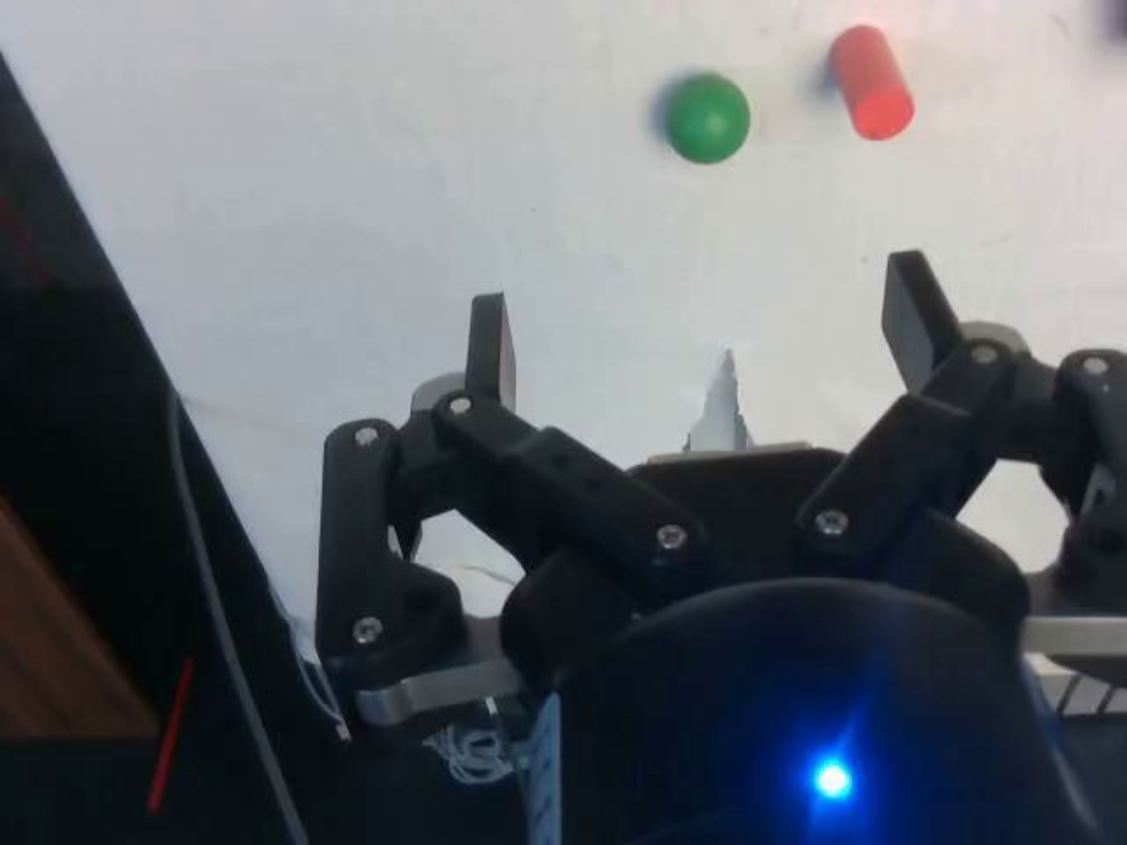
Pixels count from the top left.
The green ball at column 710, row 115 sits 53.2 cm from the camera.
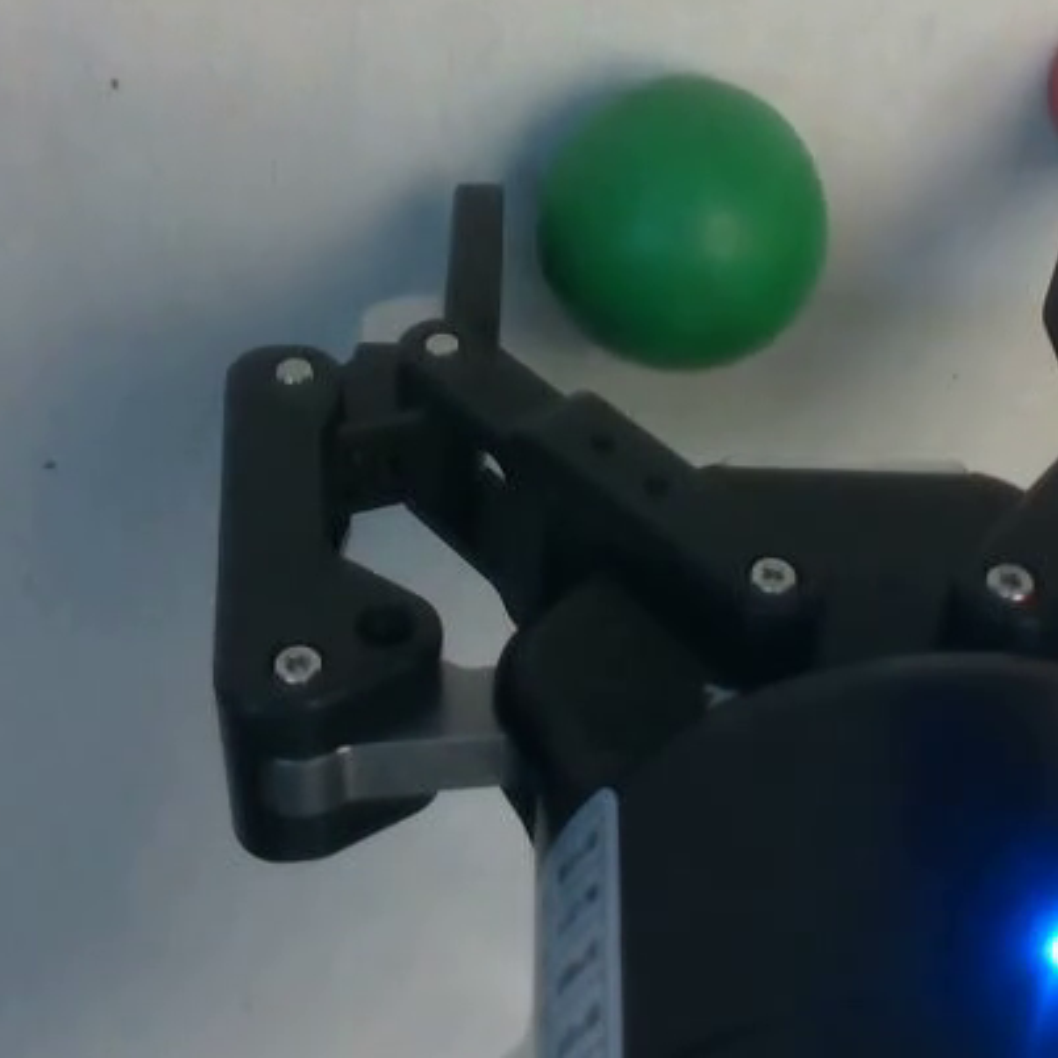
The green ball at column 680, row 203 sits 22.3 cm from the camera.
